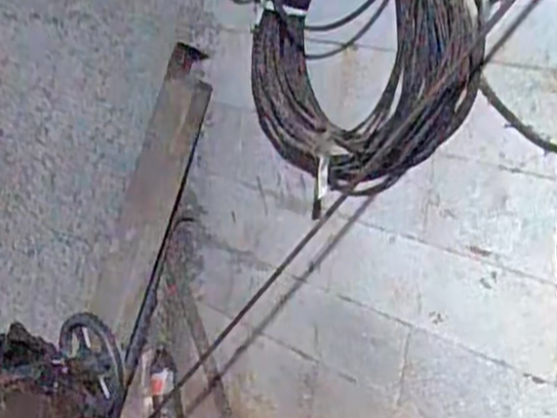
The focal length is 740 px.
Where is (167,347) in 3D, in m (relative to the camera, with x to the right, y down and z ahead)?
(-0.356, 0.442, 2.368)

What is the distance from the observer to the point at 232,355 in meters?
2.097

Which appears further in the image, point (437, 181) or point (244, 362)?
point (244, 362)

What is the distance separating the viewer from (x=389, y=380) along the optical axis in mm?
1755

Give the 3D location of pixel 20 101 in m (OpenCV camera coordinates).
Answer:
(-0.682, -0.285, 1.968)

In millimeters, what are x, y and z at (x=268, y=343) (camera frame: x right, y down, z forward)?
(-26, 358, 1971)

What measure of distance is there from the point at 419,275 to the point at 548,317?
30.1cm

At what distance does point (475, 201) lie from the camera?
144.6 cm

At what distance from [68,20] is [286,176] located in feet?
2.406

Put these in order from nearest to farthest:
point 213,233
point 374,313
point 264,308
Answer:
point 374,313 < point 264,308 < point 213,233

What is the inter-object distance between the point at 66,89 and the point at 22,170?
254mm

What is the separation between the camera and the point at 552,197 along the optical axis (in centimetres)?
135.3

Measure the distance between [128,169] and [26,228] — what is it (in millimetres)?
334

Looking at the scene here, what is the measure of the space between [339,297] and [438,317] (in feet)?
0.830

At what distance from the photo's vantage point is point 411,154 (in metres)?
1.473

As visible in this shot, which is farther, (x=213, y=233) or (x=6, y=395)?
(x=213, y=233)

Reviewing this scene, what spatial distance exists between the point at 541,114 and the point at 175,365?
1464 millimetres

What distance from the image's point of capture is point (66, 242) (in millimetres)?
2124

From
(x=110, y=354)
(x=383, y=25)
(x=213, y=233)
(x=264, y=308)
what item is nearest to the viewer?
(x=110, y=354)

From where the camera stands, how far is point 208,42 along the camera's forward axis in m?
1.928

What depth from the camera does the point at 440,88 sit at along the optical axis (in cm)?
138.6

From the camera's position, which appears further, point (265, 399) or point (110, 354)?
point (265, 399)

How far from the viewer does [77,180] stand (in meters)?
2.103
